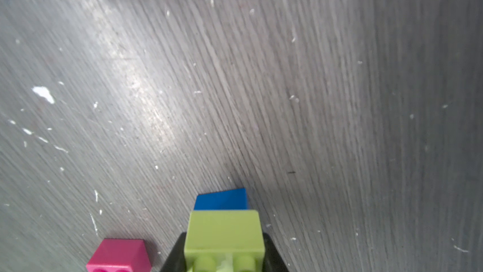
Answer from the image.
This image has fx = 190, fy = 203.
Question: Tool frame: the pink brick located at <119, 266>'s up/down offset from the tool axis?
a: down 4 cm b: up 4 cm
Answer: a

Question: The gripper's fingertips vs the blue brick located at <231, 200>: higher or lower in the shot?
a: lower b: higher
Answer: a

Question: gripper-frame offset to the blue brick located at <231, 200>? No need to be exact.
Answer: Right 0 cm, up 0 cm and forward 2 cm

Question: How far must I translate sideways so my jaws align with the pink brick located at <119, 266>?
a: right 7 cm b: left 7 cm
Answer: b

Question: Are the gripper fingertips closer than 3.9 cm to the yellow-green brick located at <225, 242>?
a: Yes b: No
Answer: a

